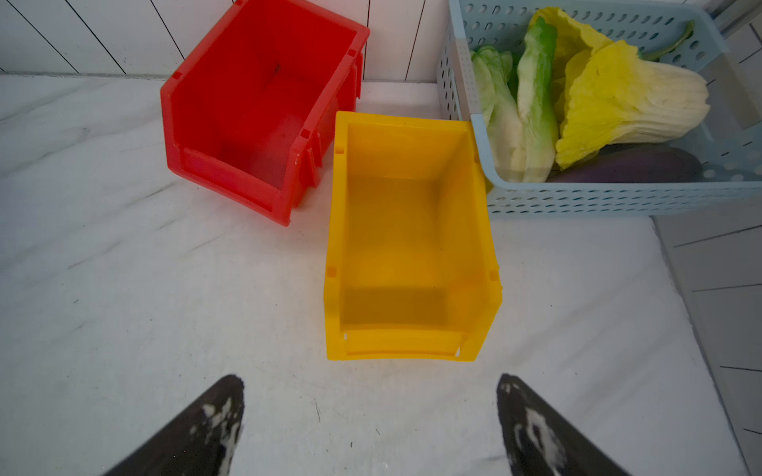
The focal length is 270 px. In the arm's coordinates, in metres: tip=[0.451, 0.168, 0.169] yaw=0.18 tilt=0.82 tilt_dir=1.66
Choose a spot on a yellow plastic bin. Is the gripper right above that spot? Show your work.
Yellow plastic bin: pixel (414, 290)
Going straight down, the gripper lands at: (354, 363)
Error right in the image: about 0.055 m
Error up in the image: about 0.061 m
Image right, in the arm's axes = (cos(yaw), sin(yaw)) = (cos(0.18), sin(0.18)) = (0.984, 0.179)
Image up, in the arm's axes = (-sin(yaw), cos(yaw)) = (-0.179, 0.984)
Move = error right * image right + error up * image up = 0.055 * (0.984, 0.179) + 0.061 * (-0.179, 0.984) = (0.043, 0.070) m
New position = tip + move = (0.451, 0.168) + (0.043, 0.070) = (0.494, 0.238) m
Length of the move = sqrt(0.043^2 + 0.070^2) = 0.082 m
Lined up (within 0.02 m)? 0.082 >= 0.02, so no
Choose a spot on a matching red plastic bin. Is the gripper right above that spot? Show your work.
Matching red plastic bin: pixel (255, 95)
Going straight down, the gripper lands at: (354, 363)
Error right in the image: about -0.120 m
Error up in the image: about 0.260 m
Image right, in the arm's axes = (cos(yaw), sin(yaw)) = (cos(0.18), sin(0.18)) = (0.984, 0.179)
Image up, in the arm's axes = (-sin(yaw), cos(yaw)) = (-0.179, 0.984)
Move = error right * image right + error up * image up = -0.120 * (0.984, 0.179) + 0.260 * (-0.179, 0.984) = (-0.165, 0.234) m
New position = tip + move = (0.451, 0.168) + (-0.165, 0.234) = (0.286, 0.402) m
Length of the move = sqrt((-0.165)^2 + 0.234^2) = 0.286 m
Lined up (within 0.02 m)? 0.286 >= 0.02, so no
